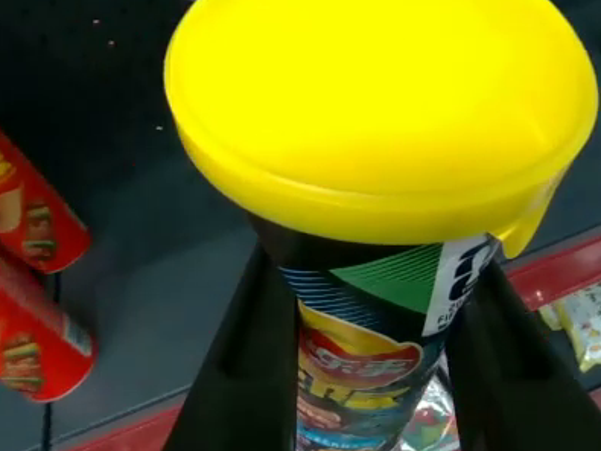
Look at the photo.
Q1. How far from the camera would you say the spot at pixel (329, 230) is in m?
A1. 0.065 meters

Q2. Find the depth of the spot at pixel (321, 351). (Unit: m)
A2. 0.097 meters

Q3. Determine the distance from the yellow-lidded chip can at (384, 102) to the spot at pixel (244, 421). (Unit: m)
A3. 0.048 meters

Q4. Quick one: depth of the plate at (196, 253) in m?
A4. no plate in view

